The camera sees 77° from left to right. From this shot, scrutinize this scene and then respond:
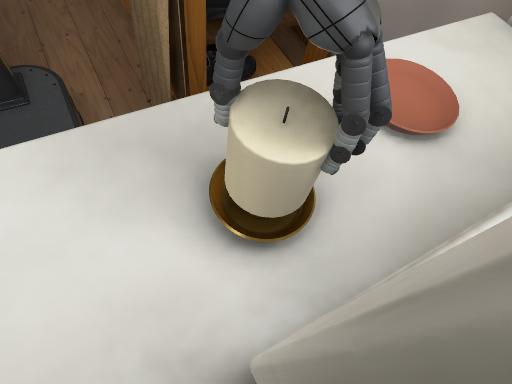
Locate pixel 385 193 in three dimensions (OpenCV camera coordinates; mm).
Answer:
(124, 1, 311)

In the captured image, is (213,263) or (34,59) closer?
(213,263)

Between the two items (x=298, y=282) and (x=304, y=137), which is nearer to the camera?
(x=304, y=137)

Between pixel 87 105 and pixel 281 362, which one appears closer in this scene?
pixel 281 362

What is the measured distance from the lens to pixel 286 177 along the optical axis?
0.192 meters

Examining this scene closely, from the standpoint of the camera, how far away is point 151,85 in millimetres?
981

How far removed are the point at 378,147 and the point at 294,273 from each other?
0.167 meters

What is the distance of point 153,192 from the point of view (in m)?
0.280

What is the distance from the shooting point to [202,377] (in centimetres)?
21.8

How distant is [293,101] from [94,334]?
0.206 meters

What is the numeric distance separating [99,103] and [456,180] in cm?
127.5

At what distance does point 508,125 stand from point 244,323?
1.246 ft

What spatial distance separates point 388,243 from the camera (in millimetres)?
285

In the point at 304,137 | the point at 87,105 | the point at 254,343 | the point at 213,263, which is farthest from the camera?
the point at 87,105

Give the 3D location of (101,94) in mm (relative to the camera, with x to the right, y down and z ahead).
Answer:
(-610, -385, 1281)

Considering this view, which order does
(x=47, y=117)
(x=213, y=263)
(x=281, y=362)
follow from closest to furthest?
(x=281, y=362) < (x=213, y=263) < (x=47, y=117)

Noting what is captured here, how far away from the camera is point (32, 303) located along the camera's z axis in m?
0.227

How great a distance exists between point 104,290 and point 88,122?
1146mm

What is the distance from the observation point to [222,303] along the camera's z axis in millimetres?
243

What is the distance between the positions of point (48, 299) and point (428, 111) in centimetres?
40.7

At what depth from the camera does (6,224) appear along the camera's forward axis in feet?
0.824

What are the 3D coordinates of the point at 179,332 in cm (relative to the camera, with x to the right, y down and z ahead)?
(-5.4, 9.9, 22.9)

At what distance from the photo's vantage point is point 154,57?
846 mm
